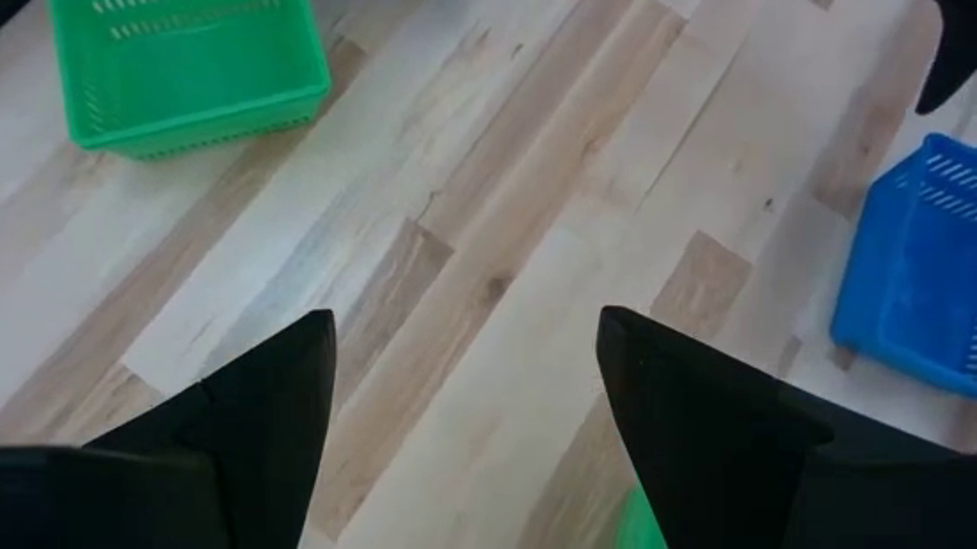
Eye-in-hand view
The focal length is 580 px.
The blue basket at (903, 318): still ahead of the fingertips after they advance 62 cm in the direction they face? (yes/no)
No.

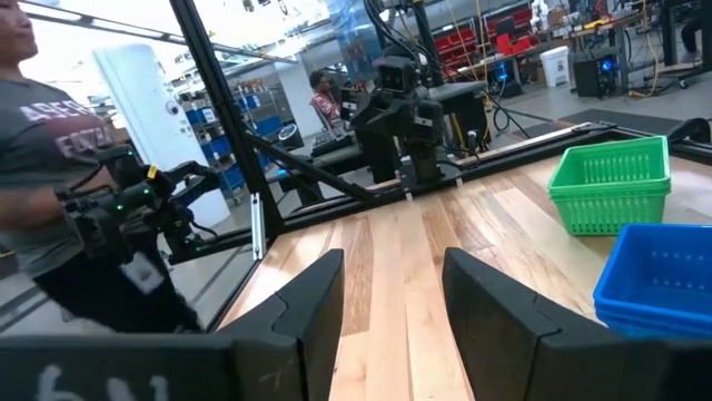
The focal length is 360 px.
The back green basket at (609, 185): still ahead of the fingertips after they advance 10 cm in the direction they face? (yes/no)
Yes.

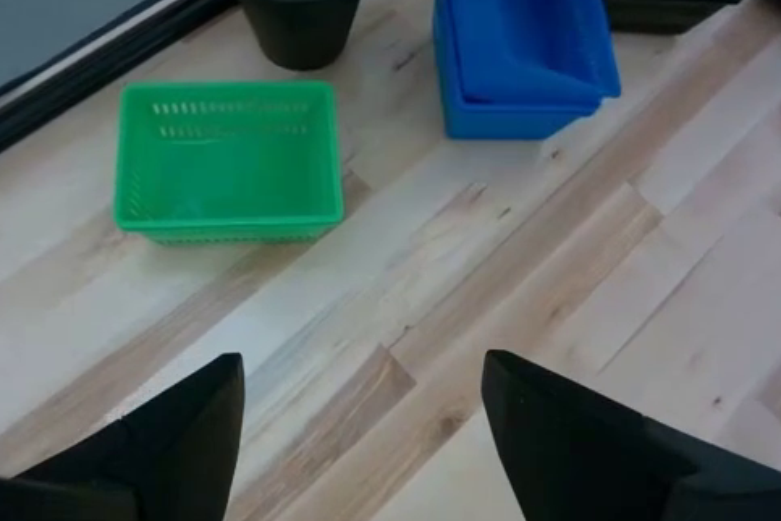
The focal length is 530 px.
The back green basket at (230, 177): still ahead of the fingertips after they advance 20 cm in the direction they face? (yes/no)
Yes.

